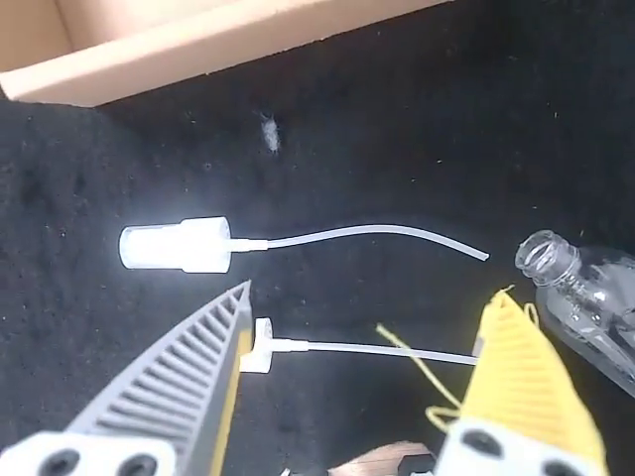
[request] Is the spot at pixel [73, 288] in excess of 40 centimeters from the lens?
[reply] no
